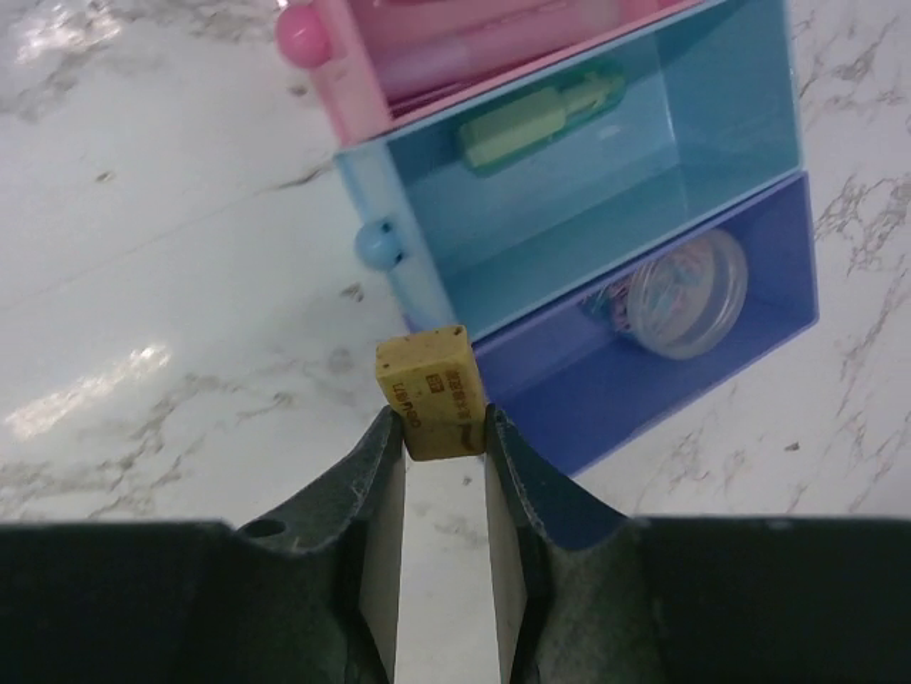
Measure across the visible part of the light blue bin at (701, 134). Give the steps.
Real size ≈ 17.8 cm
Edges: (370, 262), (793, 88)
Apparent size = √((793 - 370)² + (262 - 88)²) = 457 px
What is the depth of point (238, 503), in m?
0.26
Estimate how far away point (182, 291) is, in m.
0.22
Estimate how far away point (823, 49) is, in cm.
30.5
